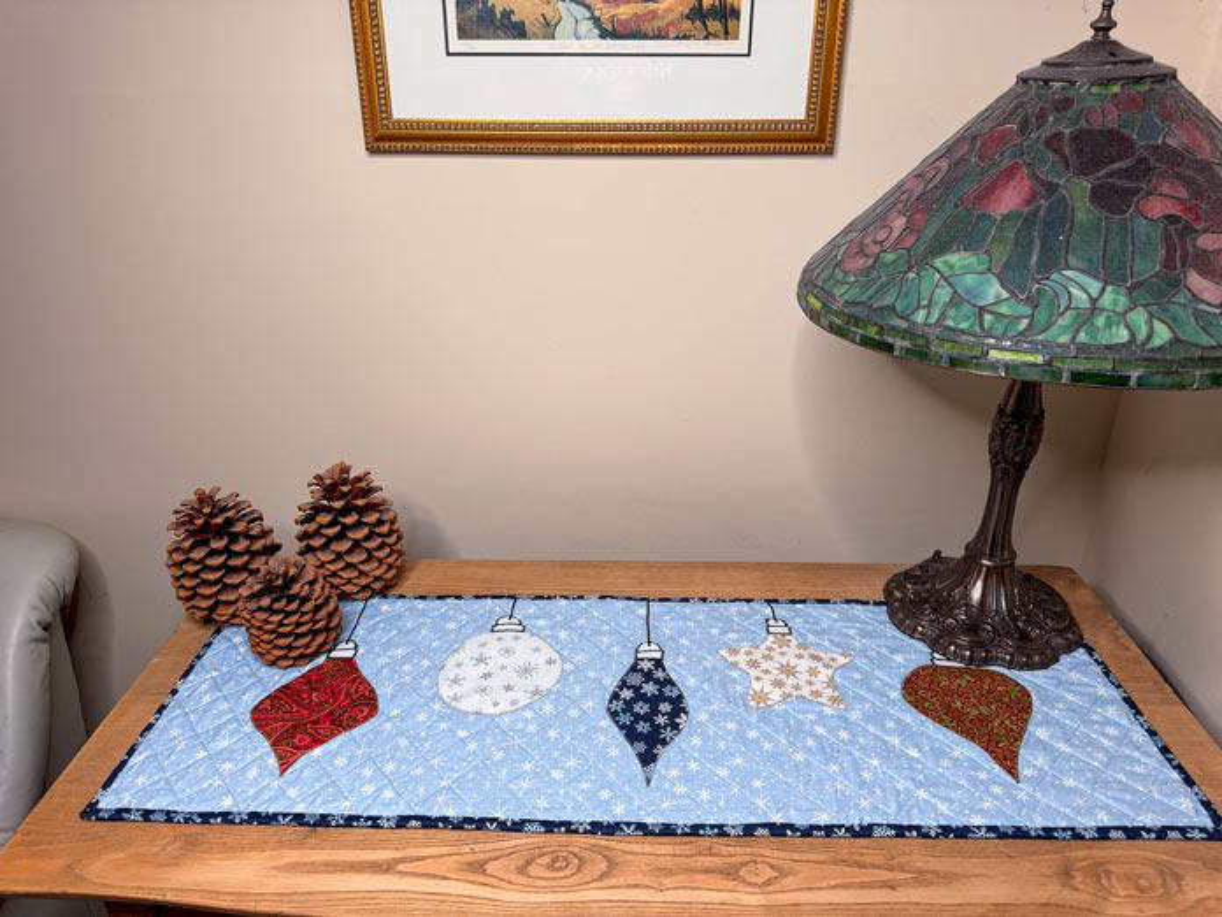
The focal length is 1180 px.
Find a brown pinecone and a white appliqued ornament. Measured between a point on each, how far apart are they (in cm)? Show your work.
Brown pinecone: pixel (350, 533), depth ≈ 125.3 cm
White appliqued ornament: pixel (499, 670), depth ≈ 117.2 cm
Offset in the image plane ≈ 21.1 cm
Depth offset = 125.3 − 117.2 = 8.1 cm
Straight-line distance = √(offset in the image plane² + depth offset²) = √(21.1² + 8.1²) = 22.6 cm
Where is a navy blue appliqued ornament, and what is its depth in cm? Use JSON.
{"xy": [648, 705], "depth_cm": 112.6}
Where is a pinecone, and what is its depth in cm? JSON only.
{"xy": [215, 552], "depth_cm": 121.9}
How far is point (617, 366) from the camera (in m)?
1.356
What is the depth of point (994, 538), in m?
1.184
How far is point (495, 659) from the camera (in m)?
1.186
